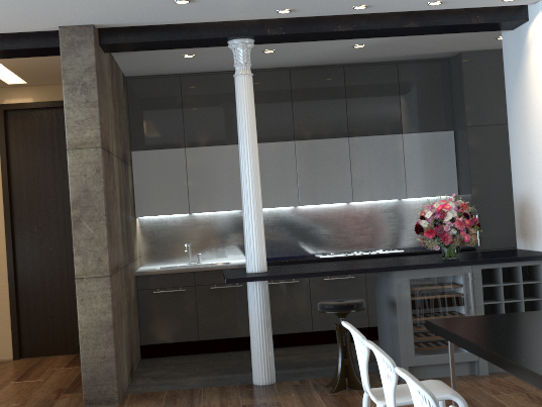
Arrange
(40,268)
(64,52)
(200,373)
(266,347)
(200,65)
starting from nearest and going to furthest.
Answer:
(64,52) → (266,347) → (200,373) → (200,65) → (40,268)

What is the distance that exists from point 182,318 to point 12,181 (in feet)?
8.18

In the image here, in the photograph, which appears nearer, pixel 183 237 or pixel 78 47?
pixel 78 47

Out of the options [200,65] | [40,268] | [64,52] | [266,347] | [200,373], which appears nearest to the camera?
[64,52]

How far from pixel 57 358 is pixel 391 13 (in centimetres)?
521

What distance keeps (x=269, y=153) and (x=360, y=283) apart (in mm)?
1725

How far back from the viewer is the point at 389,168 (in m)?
9.88

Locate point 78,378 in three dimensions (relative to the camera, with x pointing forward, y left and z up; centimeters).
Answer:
(840, 181, -164)

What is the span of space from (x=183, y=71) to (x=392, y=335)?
3.82m

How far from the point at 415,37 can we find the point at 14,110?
176 inches

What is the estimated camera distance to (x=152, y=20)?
7.01 m

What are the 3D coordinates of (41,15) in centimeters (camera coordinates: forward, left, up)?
(658, 169, 138)

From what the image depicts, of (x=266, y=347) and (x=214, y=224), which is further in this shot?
(x=214, y=224)

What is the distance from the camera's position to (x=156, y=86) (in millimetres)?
9706

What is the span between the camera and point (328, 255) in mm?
9947

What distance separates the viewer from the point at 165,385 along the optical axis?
776 centimetres

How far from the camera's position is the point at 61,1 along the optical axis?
6201 millimetres

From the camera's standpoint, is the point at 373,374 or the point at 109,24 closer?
the point at 109,24

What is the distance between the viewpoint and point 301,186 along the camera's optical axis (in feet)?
32.2

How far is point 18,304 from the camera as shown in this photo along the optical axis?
9898 mm

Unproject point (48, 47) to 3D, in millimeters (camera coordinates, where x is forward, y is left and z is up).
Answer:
(7289, 1812, 1268)

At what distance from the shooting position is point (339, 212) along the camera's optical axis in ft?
33.5

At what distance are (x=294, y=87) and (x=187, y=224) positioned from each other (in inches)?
76.7
